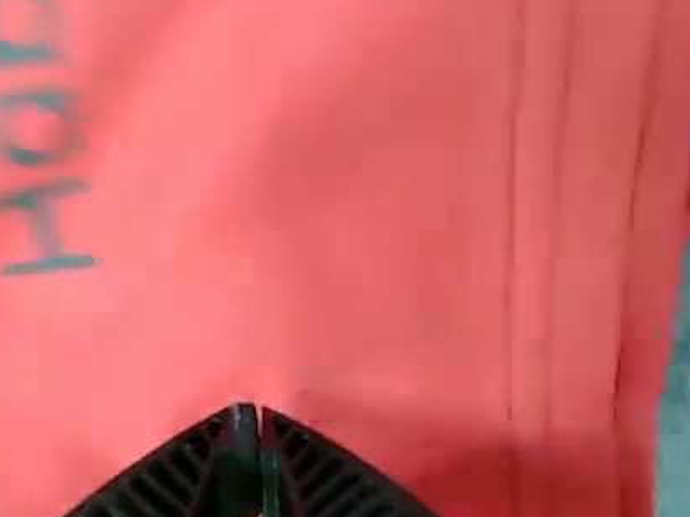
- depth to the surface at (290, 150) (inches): 5.1
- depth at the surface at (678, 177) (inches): 5.4
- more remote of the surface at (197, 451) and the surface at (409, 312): surface at (409, 312)
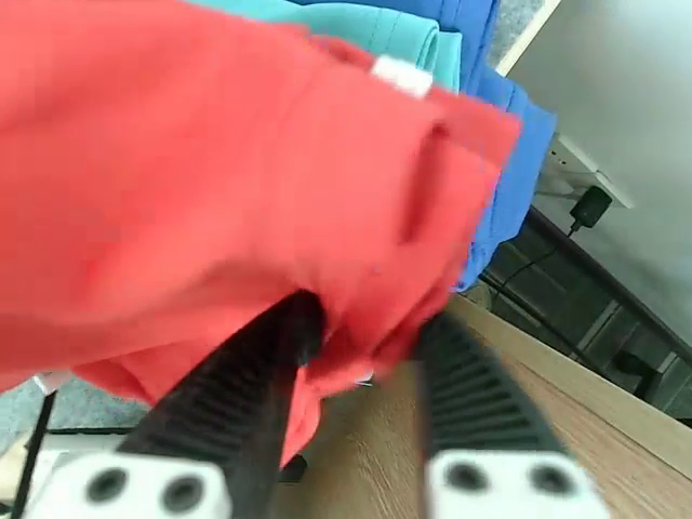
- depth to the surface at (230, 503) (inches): 3.0
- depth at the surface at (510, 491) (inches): 2.8
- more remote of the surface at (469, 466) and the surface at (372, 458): surface at (372, 458)
